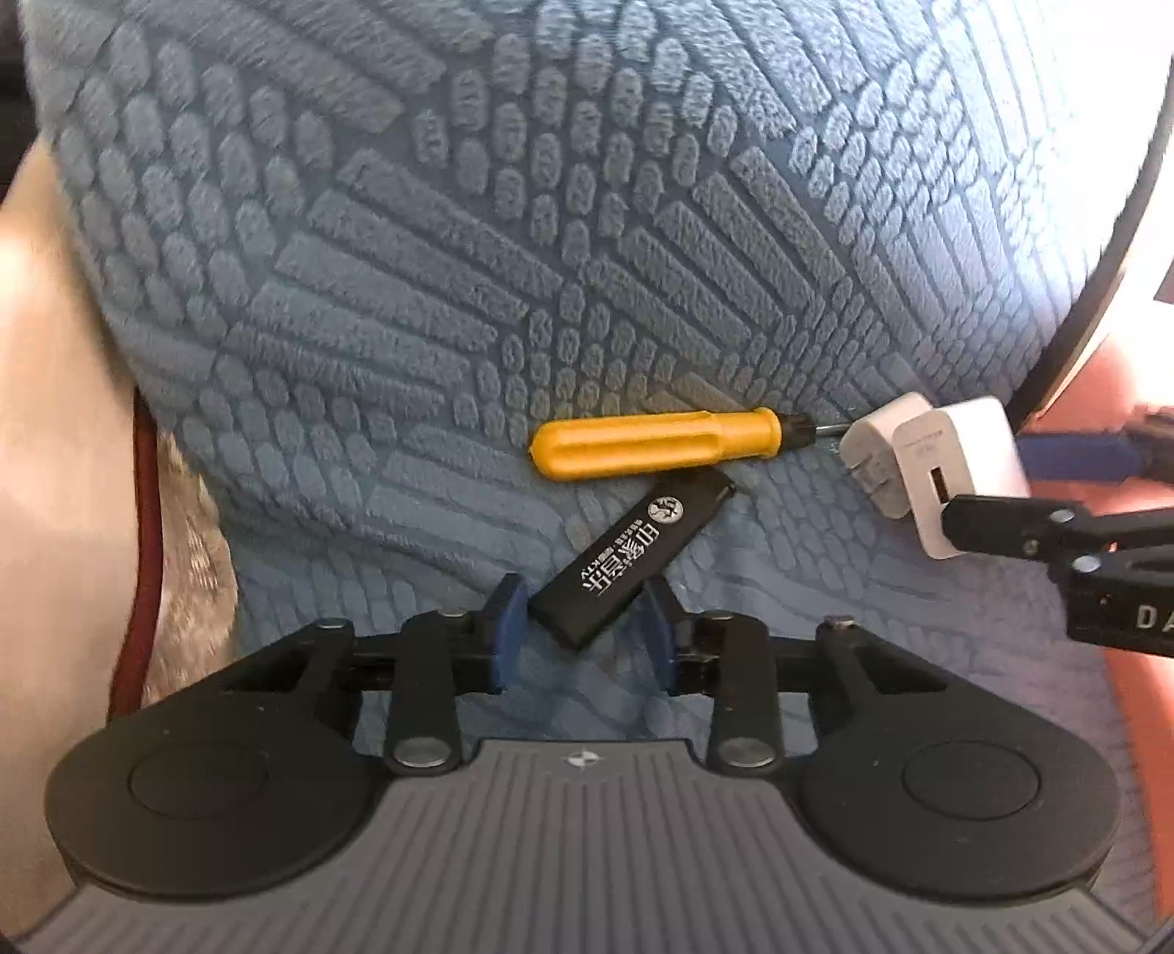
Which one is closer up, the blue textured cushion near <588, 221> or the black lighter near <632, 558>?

the blue textured cushion

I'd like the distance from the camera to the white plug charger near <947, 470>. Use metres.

0.161 metres

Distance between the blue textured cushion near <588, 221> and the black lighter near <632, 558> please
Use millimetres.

95 millimetres

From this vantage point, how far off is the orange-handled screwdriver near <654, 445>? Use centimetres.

16.6 centimetres

